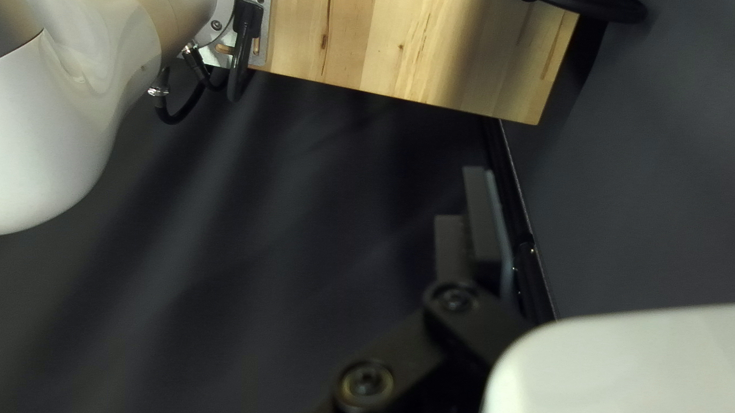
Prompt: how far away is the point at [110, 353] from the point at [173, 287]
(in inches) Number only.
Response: 4.2

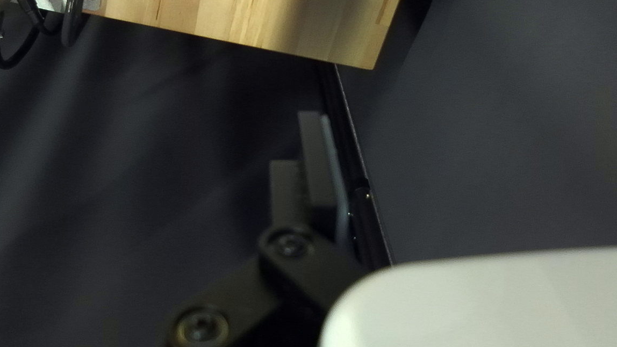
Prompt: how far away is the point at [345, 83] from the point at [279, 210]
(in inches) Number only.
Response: 38.3

